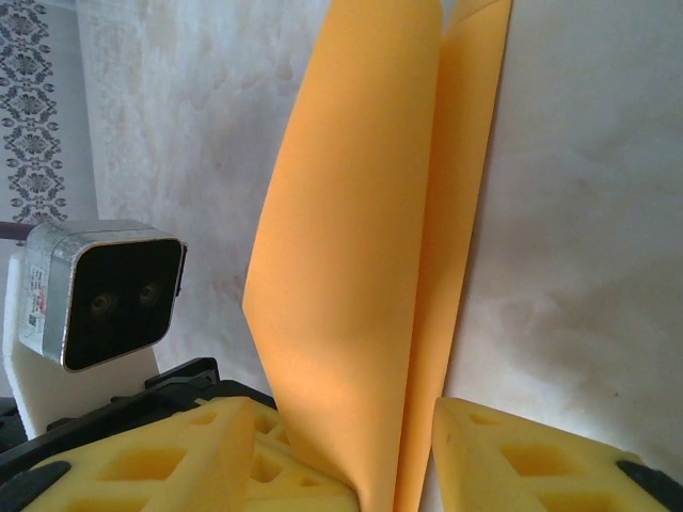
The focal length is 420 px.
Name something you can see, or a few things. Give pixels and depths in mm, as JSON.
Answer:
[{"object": "small sticker", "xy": [35, 301], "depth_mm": 127}]

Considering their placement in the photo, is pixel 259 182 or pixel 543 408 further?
pixel 259 182

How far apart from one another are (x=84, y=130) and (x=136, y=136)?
373 mm

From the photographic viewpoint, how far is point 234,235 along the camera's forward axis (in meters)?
0.239

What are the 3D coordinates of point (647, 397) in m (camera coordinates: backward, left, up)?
(-0.084, -0.062, -0.028)

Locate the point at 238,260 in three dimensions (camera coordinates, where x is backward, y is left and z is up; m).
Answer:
(-0.237, 0.058, 0.000)

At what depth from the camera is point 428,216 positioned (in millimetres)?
118

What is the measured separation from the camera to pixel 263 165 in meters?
0.203

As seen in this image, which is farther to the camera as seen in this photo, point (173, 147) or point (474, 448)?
point (173, 147)

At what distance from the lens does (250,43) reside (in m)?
0.202

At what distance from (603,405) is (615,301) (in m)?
0.024

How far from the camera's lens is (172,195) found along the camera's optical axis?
32.4cm

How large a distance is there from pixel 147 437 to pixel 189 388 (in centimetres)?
9.1

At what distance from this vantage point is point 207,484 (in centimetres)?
6.5

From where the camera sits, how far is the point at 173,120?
0.306 meters

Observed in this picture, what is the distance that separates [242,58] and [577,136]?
173 millimetres

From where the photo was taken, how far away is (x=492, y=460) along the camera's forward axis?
0.065 m

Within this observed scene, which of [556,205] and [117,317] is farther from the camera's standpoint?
[117,317]
